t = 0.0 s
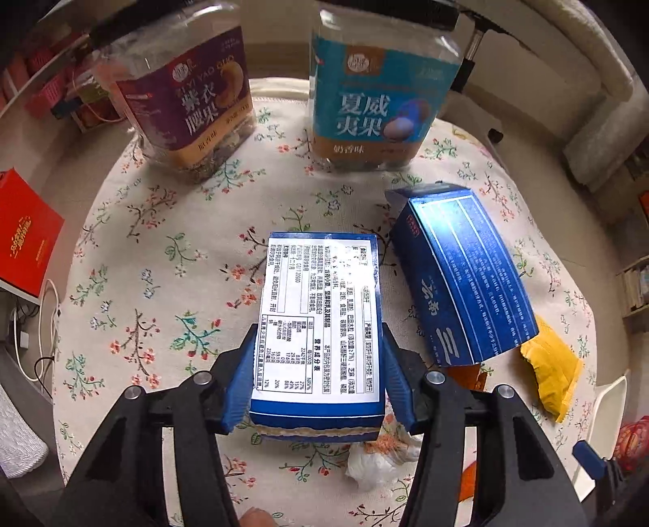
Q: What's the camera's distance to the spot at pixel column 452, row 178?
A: 20.3 centimetres
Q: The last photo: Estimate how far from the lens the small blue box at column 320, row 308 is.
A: 11.0 centimetres
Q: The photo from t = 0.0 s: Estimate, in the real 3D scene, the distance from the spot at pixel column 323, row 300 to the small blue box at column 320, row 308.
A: 0.4 centimetres
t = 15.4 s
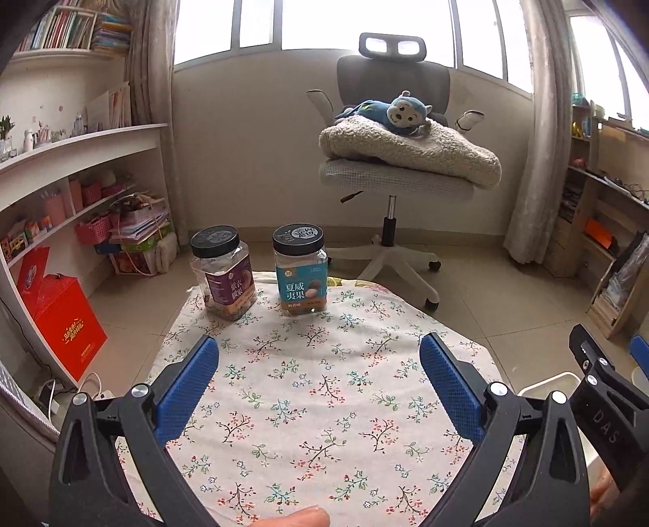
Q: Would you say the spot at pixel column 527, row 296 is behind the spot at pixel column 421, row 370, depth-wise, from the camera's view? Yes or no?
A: yes
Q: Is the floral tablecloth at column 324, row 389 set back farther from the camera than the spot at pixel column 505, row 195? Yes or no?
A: no
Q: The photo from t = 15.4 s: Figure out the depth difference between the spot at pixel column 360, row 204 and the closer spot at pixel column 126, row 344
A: 58.2 centimetres
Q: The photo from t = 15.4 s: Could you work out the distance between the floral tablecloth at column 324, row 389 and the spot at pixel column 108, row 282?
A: 137.6 centimetres
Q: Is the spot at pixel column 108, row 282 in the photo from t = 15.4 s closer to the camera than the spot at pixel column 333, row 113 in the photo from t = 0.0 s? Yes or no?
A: no
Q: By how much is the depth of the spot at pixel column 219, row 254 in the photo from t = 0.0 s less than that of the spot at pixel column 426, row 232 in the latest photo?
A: 118.2 centimetres
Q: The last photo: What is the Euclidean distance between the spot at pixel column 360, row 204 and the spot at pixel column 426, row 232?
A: 42.4 centimetres
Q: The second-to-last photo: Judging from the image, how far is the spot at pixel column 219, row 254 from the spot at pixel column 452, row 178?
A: 21.3 centimetres
